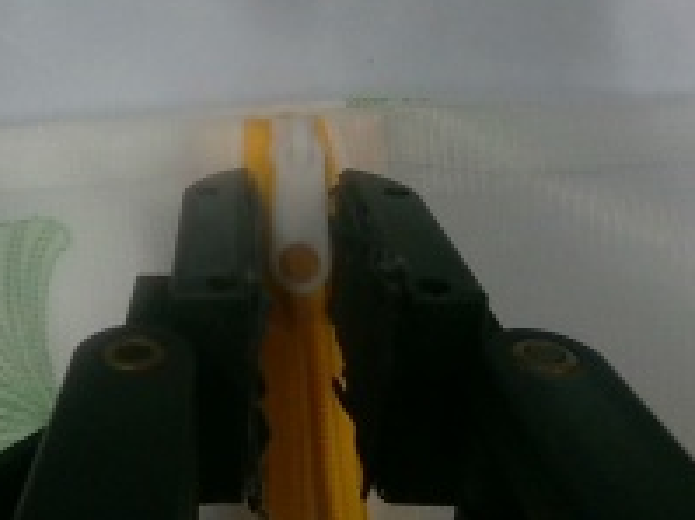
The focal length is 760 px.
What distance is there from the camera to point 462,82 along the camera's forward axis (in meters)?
0.130

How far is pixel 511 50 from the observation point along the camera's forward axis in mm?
133

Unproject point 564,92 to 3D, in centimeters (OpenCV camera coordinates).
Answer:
(3.6, -2.8, 13.3)

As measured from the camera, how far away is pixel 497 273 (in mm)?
113

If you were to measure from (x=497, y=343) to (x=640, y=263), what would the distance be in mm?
51

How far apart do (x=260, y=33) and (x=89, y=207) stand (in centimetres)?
4.3

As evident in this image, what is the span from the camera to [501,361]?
7.2 centimetres

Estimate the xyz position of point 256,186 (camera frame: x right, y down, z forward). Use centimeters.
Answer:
(-1.2, -1.0, 10.2)

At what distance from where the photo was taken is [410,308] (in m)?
0.074

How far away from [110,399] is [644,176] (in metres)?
0.101

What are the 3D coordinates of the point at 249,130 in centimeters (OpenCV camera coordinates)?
(-1.4, -1.9, 10.8)

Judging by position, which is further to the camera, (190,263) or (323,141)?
(323,141)

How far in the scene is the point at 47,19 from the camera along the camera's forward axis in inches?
4.62

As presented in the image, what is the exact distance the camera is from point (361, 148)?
0.110m

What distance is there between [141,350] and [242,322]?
10mm

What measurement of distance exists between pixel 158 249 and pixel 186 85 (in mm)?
34

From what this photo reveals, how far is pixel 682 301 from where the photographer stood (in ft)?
0.400

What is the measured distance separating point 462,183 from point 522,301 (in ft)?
0.061

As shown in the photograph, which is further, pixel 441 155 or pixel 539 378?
pixel 441 155

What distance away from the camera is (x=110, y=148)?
0.116m
